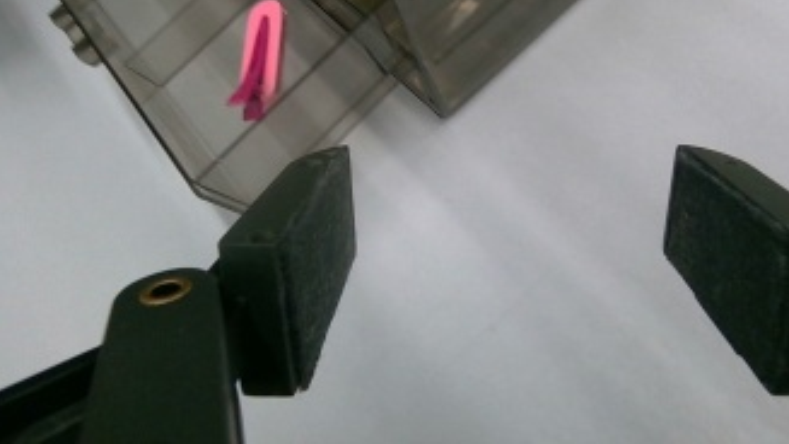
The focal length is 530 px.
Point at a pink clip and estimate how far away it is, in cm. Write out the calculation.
Pixel: (259, 56)
Edges: (241, 55), (282, 63)
Apparent size = sqrt((282 - 241)**2 + (63 - 55)**2) = 42 px
Physical size ~ 1.6 cm
Depth = focal length * physical size / apparent size = 530 * 1.6 / 42 = 20.2 cm
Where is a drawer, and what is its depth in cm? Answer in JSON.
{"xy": [141, 34], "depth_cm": 26.5}
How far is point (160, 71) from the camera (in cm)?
25.2
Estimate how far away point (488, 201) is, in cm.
19.4
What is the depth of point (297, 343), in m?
0.07
